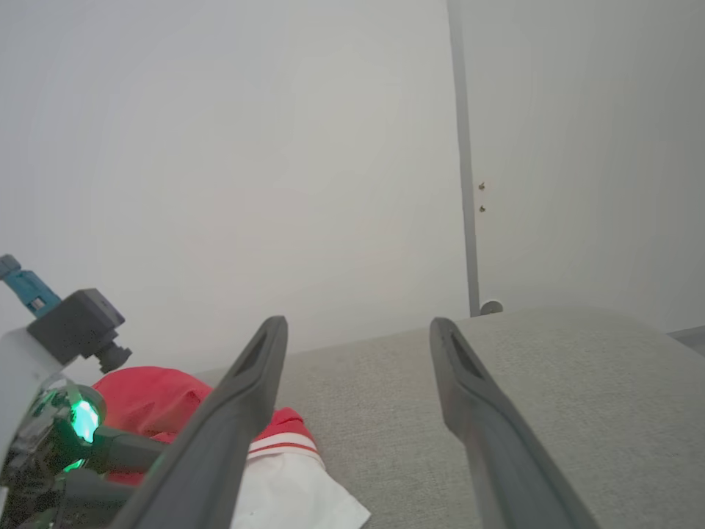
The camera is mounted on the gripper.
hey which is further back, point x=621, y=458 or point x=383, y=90 point x=383, y=90
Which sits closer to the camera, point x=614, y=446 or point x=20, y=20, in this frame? point x=614, y=446
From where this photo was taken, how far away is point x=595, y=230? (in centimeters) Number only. 62.8
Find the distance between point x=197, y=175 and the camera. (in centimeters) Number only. 51.4
